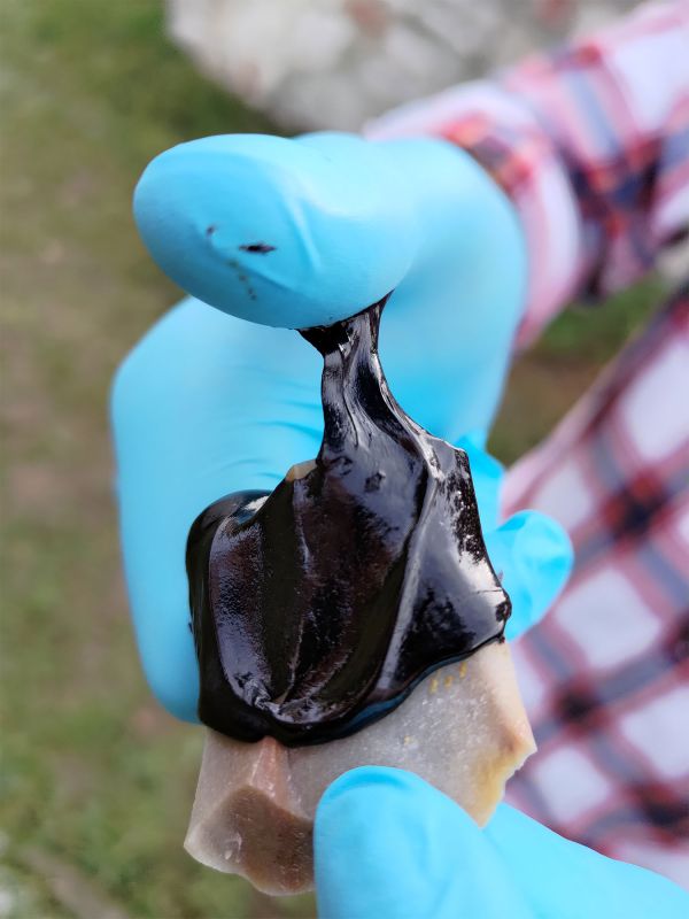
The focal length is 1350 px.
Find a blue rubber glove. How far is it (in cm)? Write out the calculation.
Location: (272, 378)
Edge pixels: (139, 645), (433, 144)
Span in pixels = √((433 - 139)² + (645 - 144)²) = 581 px
Real span ≈ 9.1 cm
Depth = focal length · real span / span in pixels = 1350 · 9.1 / 581 = 21.1 cm
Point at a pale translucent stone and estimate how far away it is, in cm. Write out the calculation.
Location: (412, 736)
Edge pixels: (185, 843), (519, 705)
Span in pixels = √((519 - 185)² + (843 - 705)²) = 361 px
Real span ≈ 4.7 cm
Depth = focal length · real span / span in pixels = 1350 · 4.7 / 361 = 17.6 cm
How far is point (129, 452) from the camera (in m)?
0.226
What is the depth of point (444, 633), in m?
0.172
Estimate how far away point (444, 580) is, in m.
0.172
